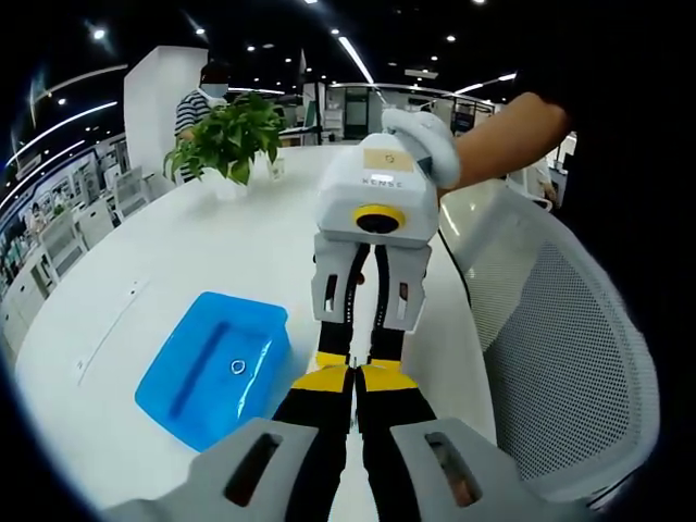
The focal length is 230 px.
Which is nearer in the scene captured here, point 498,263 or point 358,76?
point 498,263

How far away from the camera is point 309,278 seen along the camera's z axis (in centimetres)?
34.6

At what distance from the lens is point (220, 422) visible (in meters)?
0.158

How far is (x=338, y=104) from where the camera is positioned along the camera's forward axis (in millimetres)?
5120

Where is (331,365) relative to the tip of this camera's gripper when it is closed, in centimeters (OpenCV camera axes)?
(-1.9, 1.3, 3.1)

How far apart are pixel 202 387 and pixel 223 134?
0.576 m

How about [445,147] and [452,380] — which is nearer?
[445,147]

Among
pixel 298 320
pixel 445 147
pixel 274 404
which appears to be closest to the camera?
pixel 445 147

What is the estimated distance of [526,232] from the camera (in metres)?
0.276

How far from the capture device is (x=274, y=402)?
18.9 centimetres

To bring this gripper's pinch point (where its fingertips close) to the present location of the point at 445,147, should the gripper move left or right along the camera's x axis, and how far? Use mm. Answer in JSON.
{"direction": "right", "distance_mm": 46}

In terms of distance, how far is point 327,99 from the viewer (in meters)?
5.040

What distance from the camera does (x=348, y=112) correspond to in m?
5.239

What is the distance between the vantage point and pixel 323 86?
4822 mm

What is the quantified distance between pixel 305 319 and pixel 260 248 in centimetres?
20.4

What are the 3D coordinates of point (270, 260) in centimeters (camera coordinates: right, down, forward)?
(-14.5, -0.3, 38.5)

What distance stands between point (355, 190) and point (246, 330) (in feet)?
0.757

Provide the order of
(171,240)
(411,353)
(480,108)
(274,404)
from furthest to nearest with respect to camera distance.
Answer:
1. (480,108)
2. (171,240)
3. (411,353)
4. (274,404)

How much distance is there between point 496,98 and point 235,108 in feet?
21.833

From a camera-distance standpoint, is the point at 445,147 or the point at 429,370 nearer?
the point at 445,147

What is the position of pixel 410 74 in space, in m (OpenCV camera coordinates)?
(1.380, -4.517, 4.029)

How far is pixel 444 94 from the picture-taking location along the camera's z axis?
4391 mm

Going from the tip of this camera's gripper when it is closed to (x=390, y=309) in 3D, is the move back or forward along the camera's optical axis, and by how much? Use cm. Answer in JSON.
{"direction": "forward", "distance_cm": 3.9}

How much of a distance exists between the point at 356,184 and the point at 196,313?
24.1cm

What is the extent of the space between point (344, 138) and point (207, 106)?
5.308 metres

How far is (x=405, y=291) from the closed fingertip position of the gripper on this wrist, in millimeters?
65

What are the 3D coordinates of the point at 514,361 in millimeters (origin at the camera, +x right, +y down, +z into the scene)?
(199, 122, 212)
